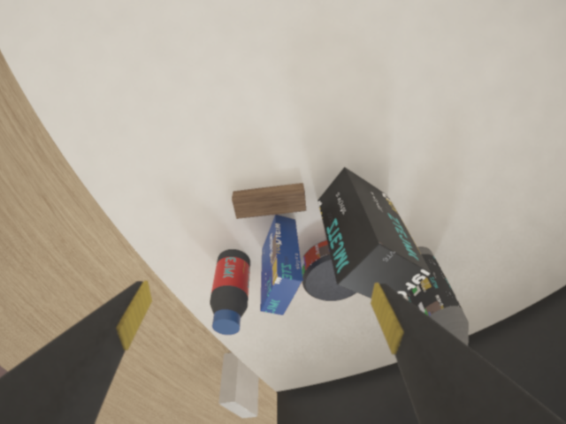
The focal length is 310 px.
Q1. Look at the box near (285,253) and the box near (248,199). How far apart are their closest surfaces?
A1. 1.1cm

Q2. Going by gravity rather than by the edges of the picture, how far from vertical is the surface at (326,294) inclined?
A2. 90°

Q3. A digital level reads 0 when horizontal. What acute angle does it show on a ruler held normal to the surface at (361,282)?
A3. 90°

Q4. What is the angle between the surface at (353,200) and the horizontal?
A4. 90°

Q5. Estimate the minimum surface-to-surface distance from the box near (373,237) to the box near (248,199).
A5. 1.4cm

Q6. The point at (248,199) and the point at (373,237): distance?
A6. 14.3cm

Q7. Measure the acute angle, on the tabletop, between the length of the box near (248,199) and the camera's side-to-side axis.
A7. 6°

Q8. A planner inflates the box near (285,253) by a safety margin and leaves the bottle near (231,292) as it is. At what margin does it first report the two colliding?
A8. 2.1cm

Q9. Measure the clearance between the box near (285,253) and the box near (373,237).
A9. 3.4cm

